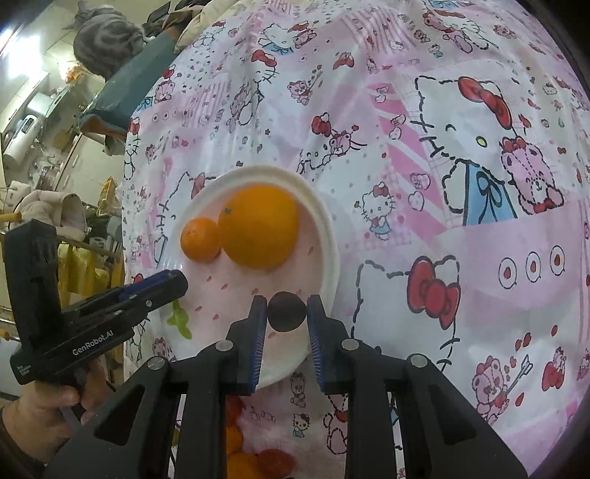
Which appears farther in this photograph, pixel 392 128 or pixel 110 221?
pixel 110 221

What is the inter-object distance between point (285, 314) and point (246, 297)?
0.260 ft

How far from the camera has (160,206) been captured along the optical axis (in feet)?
0.906

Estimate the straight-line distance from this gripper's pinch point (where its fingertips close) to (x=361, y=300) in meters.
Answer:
0.046

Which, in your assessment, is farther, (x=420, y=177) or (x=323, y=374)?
(x=420, y=177)

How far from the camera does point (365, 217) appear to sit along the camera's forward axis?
0.472ft

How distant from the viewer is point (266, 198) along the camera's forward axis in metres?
0.156

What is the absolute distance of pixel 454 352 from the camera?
0.097m

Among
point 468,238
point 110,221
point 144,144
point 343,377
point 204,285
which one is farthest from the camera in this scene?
point 110,221

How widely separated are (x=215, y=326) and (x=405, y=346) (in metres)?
0.167

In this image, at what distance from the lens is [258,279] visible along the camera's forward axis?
19.2cm

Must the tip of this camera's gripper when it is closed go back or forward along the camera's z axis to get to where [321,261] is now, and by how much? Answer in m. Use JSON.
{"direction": "forward", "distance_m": 0.023}

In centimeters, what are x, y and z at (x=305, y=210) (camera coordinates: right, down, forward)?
(1.4, -2.5, 16.4)

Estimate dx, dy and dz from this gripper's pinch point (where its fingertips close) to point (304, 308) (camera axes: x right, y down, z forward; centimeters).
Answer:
(0.9, -0.1, -0.6)

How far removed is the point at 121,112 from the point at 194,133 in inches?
9.17

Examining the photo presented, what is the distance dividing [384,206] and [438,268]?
0.176 feet

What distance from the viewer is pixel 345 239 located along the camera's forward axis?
0.149m

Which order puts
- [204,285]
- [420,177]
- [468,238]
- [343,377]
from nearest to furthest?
[343,377]
[468,238]
[420,177]
[204,285]

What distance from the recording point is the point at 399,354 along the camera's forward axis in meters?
0.110

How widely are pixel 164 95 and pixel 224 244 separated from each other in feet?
1.269

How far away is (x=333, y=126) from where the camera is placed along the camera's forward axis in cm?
18.3

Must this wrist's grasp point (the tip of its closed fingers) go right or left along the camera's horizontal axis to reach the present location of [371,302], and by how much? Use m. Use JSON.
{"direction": "right", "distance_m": 0.051}

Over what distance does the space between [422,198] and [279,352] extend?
144mm

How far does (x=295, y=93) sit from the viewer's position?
222 millimetres

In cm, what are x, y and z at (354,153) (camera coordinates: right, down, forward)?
(5.4, -7.3, 16.4)

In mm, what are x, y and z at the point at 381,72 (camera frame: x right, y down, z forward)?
(96, -175, 165)

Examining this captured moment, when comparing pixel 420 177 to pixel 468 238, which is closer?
pixel 468 238
